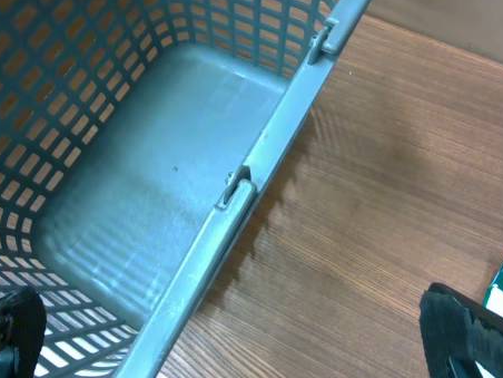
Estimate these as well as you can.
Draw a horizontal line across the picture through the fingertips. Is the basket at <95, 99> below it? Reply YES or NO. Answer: NO.
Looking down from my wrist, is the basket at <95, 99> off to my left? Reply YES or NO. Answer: YES
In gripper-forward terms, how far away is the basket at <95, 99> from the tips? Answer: Looking down the gripper's axis, the fingertips are behind the basket at <95, 99> by 37.3 centimeters.
